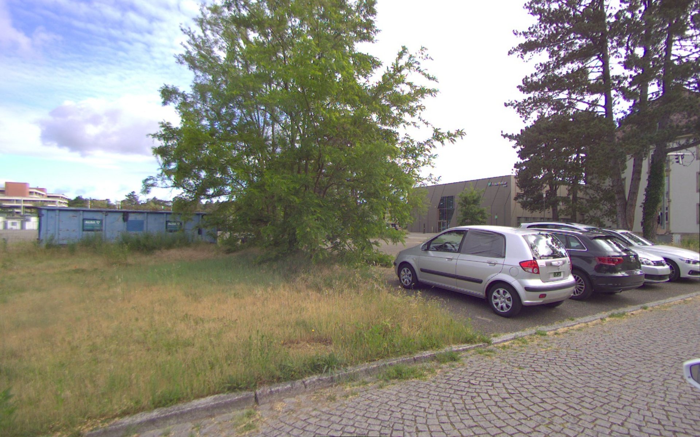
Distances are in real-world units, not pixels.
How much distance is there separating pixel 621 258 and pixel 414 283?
4.27 meters

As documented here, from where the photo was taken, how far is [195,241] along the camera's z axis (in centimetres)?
1409

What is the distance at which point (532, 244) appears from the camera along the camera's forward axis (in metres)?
7.20

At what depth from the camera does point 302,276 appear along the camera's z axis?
8551mm

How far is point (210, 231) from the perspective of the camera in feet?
48.0

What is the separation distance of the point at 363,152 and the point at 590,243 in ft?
16.7

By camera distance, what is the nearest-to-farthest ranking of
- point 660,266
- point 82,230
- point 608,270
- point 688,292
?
1. point 608,270
2. point 688,292
3. point 660,266
4. point 82,230

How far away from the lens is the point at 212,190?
13.2m

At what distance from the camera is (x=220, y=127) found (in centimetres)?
1085

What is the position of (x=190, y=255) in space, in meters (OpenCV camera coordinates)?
(-4.52, 0.93, 10.03)

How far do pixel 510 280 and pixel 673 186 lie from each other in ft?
168

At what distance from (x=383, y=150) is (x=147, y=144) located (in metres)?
8.68

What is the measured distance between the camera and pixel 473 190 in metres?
53.6

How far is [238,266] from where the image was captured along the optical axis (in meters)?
9.05

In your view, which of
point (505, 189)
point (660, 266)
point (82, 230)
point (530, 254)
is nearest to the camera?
point (530, 254)

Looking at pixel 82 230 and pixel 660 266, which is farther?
pixel 82 230

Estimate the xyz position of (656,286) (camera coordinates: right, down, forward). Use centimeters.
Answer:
(758, 158, 894)

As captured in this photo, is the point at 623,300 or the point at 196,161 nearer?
the point at 623,300

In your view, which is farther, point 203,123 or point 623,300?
point 203,123

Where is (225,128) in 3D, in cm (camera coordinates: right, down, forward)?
(-386, -272, 1089)

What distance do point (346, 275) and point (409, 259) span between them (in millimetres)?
1513

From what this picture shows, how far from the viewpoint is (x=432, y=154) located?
12.8 m

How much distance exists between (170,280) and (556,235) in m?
7.93
